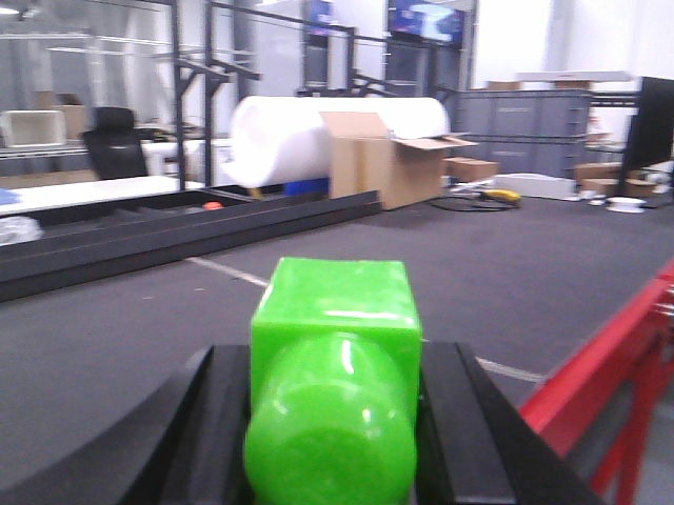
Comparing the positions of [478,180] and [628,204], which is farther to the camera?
[478,180]

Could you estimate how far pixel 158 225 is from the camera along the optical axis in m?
1.24

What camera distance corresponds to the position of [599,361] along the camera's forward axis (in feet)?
2.58

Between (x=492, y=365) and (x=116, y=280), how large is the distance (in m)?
0.81

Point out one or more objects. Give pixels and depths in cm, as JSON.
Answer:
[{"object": "bright green plastic block", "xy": [335, 317], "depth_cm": 10.2}]

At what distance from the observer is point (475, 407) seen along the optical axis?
96mm

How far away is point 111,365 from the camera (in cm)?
77.5

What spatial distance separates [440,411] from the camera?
9.4 centimetres

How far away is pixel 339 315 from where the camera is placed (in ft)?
0.34

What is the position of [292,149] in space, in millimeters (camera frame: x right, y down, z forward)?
(-113, -288, 1885)

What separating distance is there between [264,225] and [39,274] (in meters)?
0.58

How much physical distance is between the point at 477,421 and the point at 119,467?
58 mm

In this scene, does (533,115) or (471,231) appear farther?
(533,115)

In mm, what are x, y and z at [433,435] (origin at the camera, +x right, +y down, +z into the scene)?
(19, 35, 90)

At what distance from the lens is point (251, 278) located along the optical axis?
1.15 metres

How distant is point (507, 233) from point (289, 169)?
810 mm

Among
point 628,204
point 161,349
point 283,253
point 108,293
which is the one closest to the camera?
point 161,349

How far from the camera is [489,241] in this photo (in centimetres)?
144.6
